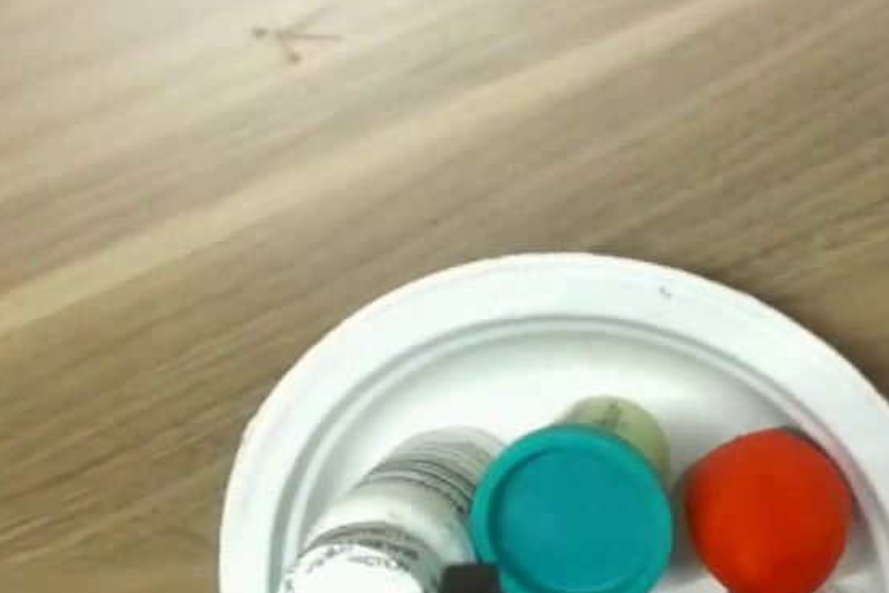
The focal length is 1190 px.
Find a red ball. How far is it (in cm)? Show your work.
Position in the image: (768, 494)
Endpoints: (697, 554), (844, 481)
Apparent size = √((844 - 697)² + (554 - 481)²) = 164 px
Real size ≈ 4.3 cm
Depth = focal length × real size / apparent size = 1190 × 4.3 / 164 = 31.2 cm
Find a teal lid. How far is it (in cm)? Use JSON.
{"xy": [567, 511], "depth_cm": 29.6}
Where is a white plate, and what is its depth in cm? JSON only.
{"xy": [509, 336], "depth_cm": 32.8}
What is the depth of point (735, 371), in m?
0.321
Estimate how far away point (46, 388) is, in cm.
37.3
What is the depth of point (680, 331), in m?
0.318
